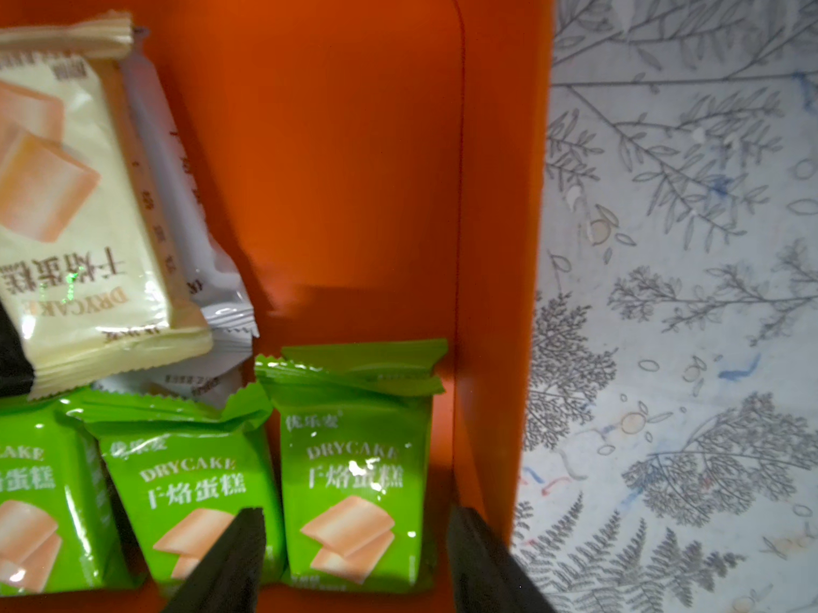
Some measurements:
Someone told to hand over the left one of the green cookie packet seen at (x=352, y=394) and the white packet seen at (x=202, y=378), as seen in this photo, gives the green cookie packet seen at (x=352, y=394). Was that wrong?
yes

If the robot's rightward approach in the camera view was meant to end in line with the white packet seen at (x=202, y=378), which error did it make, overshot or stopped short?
overshot

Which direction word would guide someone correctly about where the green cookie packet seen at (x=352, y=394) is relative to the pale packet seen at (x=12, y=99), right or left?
right

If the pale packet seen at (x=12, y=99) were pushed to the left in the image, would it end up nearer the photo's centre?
no

